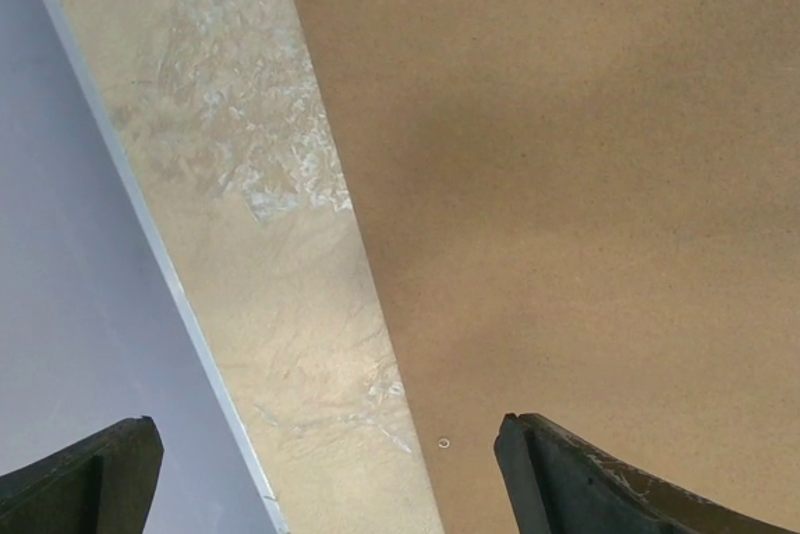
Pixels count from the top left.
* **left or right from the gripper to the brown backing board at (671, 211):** right
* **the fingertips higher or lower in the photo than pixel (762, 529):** higher
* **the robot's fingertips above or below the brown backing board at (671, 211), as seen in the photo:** below
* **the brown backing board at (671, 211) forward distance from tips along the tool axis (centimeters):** 7.5
